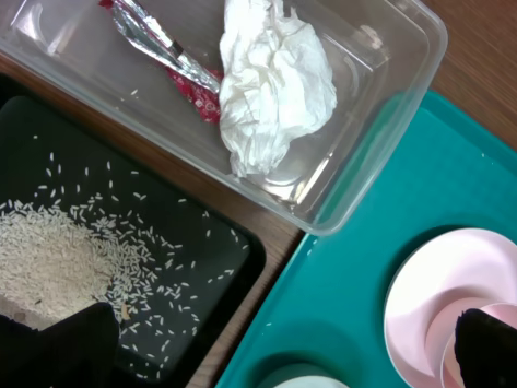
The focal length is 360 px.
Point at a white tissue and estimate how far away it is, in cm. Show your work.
Pixel: (277, 91)
Edges: (221, 88), (335, 88)
Size in the image = 335 - 221 = 114 px
Real size ≈ 10.0 cm
Depth = focal length × real size / size in the image = 360 × 10.0 / 114 = 31.6 cm
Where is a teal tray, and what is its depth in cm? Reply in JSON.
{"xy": [456, 181], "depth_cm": 38.5}
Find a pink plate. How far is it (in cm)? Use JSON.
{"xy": [470, 263], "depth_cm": 38.5}
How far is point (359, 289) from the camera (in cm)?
37.1
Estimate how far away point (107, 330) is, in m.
0.091
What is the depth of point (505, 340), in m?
0.076
